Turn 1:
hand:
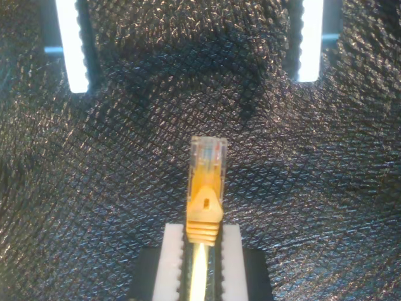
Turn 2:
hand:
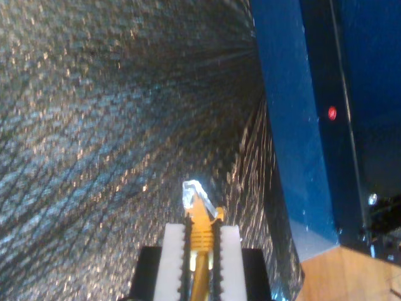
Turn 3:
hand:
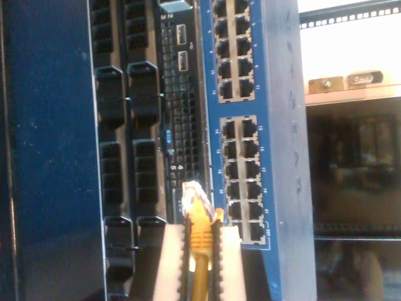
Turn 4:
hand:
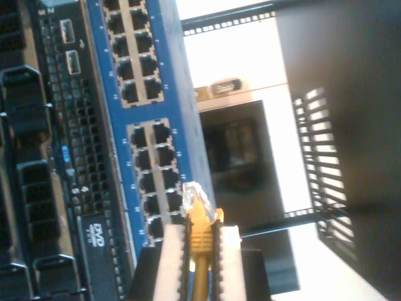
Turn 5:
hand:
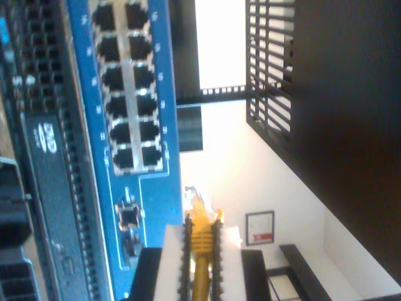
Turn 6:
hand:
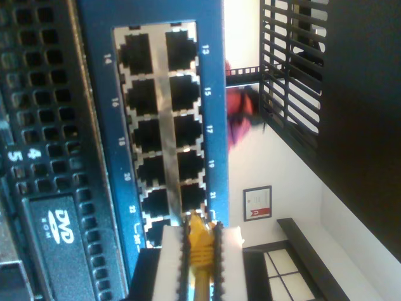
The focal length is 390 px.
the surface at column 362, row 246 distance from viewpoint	147.9 in
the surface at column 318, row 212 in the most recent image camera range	186.4 in
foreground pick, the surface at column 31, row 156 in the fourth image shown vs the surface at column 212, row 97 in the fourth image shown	the surface at column 31, row 156 in the fourth image shown
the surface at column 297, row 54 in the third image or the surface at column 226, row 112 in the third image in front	the surface at column 226, row 112 in the third image
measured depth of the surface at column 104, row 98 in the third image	11.4 in
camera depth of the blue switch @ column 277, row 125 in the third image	11.0 in
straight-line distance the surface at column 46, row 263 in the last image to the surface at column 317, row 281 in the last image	162.3 in
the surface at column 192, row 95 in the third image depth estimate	10.5 in
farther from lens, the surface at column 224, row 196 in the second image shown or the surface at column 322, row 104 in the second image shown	the surface at column 322, row 104 in the second image shown
